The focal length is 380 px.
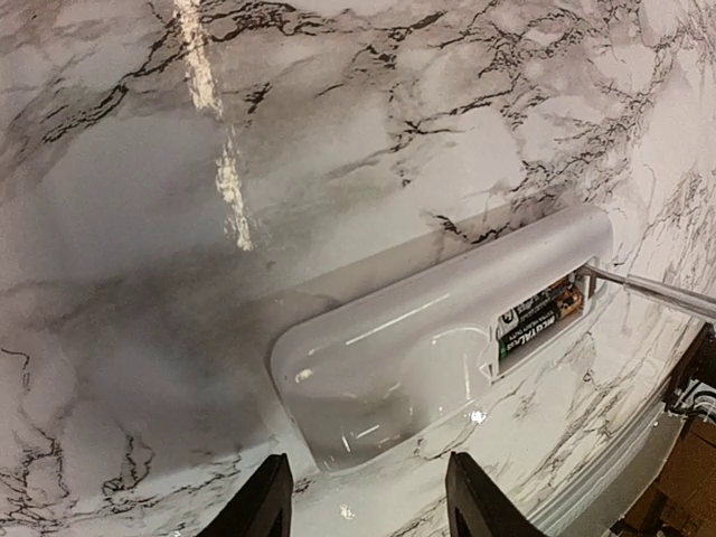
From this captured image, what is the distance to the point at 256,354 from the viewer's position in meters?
0.094

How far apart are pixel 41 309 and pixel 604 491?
1.685 ft

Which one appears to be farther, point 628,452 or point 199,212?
point 628,452

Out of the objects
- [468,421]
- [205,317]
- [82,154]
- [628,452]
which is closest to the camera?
[82,154]

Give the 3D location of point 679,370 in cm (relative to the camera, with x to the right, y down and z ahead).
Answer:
(36.0, 10.8, 32.0)

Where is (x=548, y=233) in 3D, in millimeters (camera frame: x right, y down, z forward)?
(59, -14, 111)

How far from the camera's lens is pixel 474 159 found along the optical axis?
106 mm

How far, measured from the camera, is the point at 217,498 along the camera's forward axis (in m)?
0.101

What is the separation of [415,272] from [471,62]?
6.5cm

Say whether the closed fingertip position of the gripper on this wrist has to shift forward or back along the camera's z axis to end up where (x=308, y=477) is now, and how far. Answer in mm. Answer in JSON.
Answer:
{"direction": "forward", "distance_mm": 22}

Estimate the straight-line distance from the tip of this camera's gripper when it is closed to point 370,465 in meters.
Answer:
0.037

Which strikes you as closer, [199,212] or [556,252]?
[199,212]

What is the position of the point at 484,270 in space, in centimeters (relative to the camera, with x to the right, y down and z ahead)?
(3.2, -0.2, 9.8)

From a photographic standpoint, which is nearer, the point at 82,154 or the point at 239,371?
the point at 82,154

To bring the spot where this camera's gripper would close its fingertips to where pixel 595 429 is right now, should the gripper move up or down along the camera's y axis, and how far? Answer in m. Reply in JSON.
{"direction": "down", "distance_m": 0.062}

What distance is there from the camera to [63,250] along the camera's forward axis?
65mm

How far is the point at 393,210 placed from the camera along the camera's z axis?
9.9cm

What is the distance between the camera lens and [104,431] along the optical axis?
3.12 inches

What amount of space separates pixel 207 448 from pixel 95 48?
10.5 centimetres

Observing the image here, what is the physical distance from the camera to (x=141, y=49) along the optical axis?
60 millimetres

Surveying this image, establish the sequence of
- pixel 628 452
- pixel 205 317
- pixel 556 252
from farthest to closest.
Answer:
pixel 628 452 → pixel 556 252 → pixel 205 317

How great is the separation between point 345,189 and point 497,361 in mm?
66

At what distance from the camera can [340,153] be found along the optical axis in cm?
8.8

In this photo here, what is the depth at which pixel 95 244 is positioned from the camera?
68 mm

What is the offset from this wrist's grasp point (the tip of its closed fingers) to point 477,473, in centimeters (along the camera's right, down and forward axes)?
(2.5, -0.7, -1.5)

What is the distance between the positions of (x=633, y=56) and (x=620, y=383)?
21.8 cm

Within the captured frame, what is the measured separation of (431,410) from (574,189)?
4.05 inches
